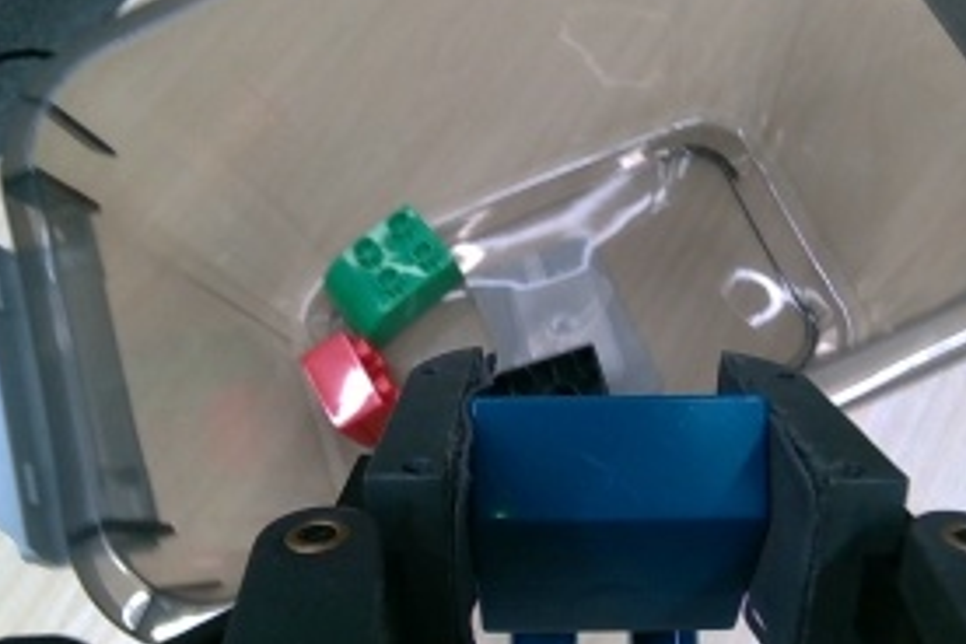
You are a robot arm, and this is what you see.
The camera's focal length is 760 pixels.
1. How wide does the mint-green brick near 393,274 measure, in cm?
4.5cm
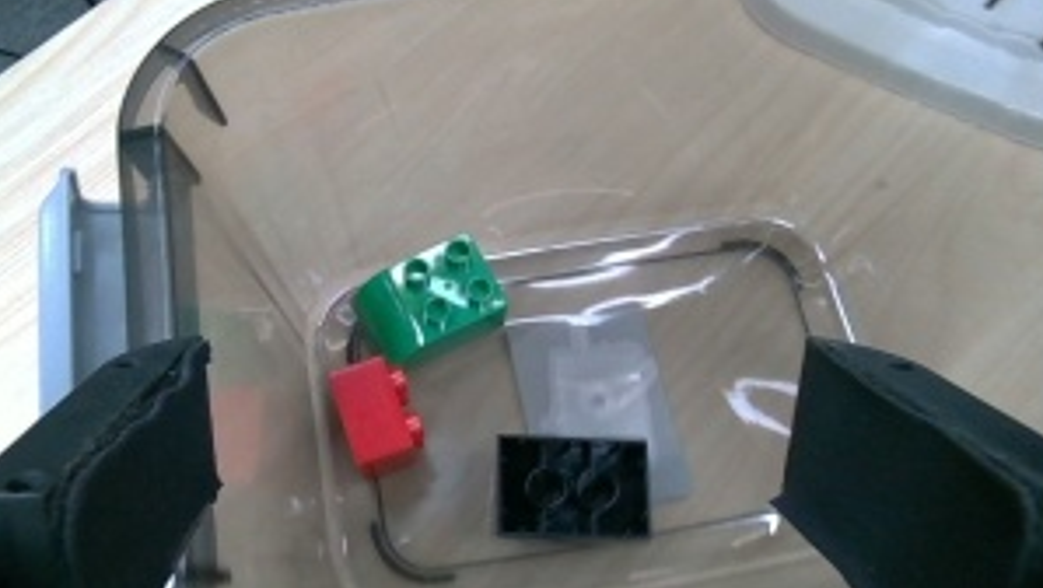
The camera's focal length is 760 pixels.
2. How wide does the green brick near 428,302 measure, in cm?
3.3cm
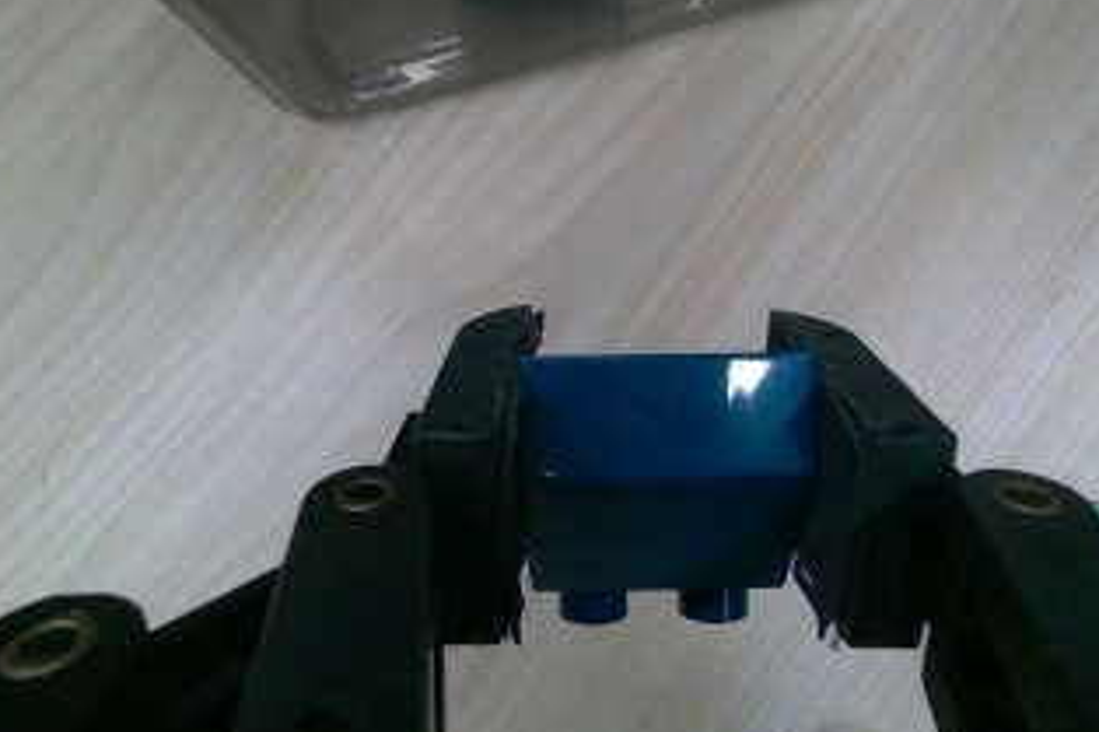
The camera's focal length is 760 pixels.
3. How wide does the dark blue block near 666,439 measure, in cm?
3.2cm
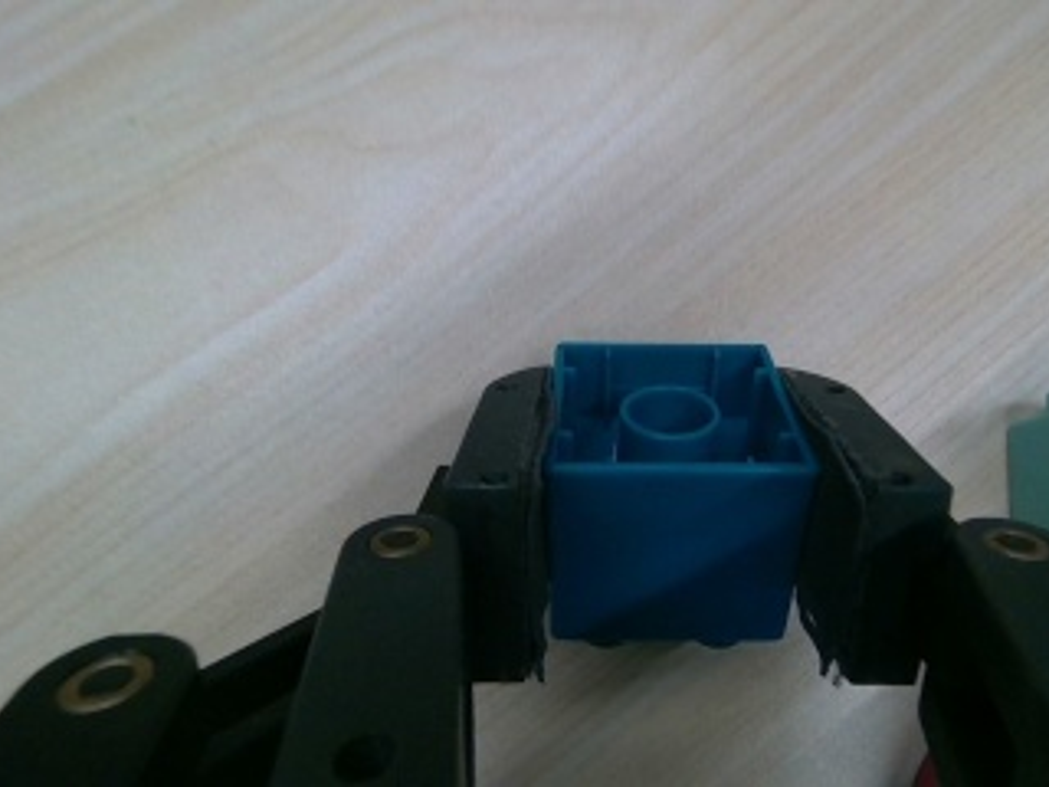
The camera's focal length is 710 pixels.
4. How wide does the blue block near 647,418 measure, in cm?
3.0cm
